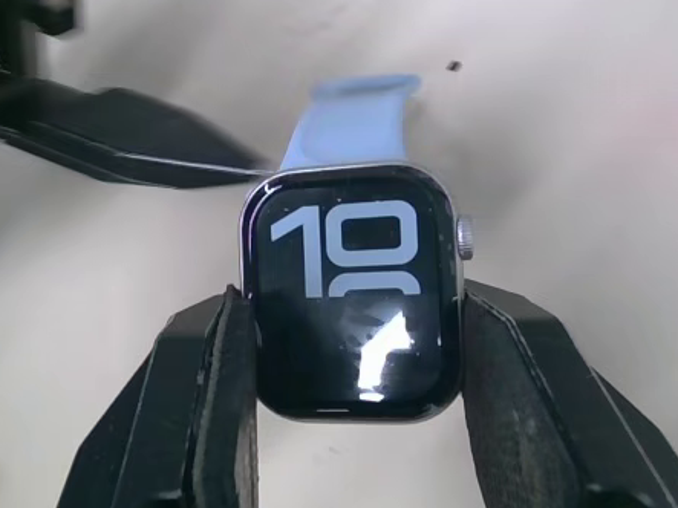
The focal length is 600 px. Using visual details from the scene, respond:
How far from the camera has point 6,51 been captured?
0.413 feet

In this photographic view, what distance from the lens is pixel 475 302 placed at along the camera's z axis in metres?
0.090

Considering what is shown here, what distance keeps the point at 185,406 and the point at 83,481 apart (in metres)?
0.012

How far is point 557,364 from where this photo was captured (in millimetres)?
70

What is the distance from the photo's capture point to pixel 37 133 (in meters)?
0.127

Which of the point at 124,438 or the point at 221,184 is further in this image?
the point at 221,184

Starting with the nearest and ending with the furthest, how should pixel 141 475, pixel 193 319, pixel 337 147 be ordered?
pixel 141 475 → pixel 193 319 → pixel 337 147

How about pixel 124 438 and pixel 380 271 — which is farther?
pixel 380 271

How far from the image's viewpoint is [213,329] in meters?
0.081

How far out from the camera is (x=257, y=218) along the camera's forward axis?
10.1 cm

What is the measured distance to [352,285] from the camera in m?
0.095

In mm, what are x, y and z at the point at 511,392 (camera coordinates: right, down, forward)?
(20, 16, 74)

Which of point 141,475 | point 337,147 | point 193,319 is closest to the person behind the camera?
point 141,475

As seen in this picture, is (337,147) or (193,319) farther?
(337,147)

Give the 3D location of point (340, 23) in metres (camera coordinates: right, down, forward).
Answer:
(0.000, -0.082, 0.213)

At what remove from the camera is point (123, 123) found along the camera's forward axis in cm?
12.9

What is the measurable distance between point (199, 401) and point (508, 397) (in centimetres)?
3.7

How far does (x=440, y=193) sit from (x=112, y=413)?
59mm

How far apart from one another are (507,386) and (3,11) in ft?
0.412

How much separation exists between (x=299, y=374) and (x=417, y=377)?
18mm

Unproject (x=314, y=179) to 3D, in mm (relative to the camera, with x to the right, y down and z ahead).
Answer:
(-4, -12, 99)

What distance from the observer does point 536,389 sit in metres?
0.068
